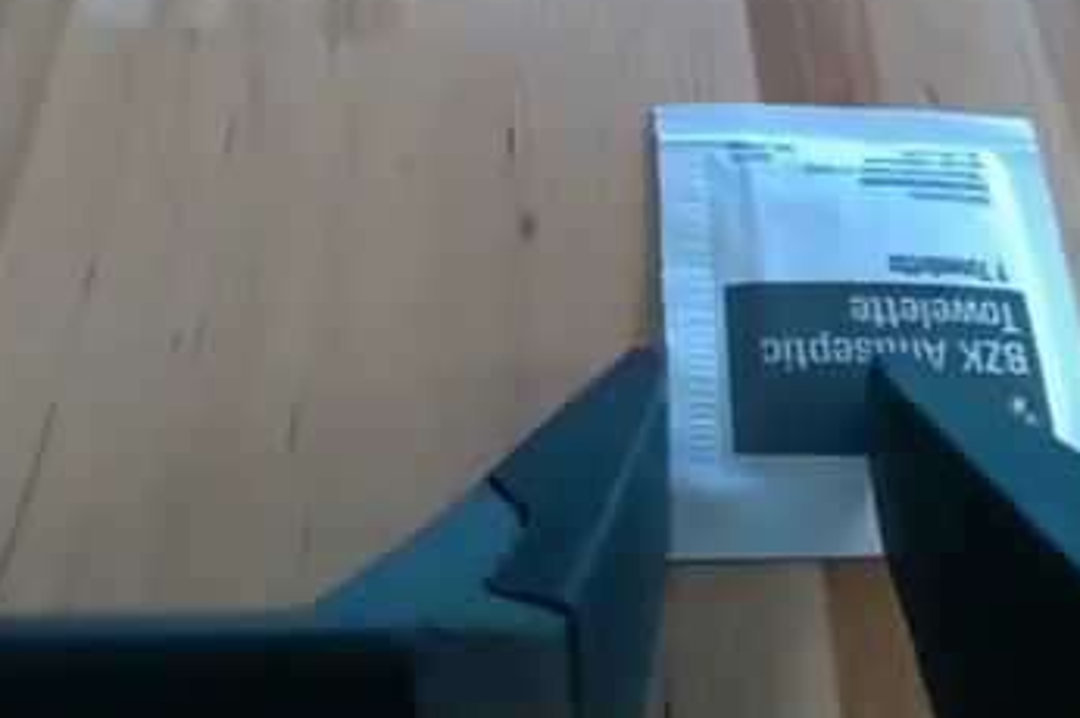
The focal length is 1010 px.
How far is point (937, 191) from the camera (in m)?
0.126
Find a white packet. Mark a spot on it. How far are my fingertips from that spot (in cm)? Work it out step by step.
Where the fingertips would meet: at (772, 390), depth ≈ 10.9 cm
White packet: at (856, 220), depth ≈ 12.2 cm
Ahead = object depth - fingertip depth = 12.2 - 10.9 = 1.3 cm
Right of the fingertips ≈ 1.1 cm
Down from the fingertips ≈ -1.8 cm
Total distance = sqrt(ahead^2 + right^2 + down^2) = sqrt(1.3^2 + 1.1^2 + (-1.8)^2) = 2.5 cm
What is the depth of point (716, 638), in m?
0.104
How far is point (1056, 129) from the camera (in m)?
0.136
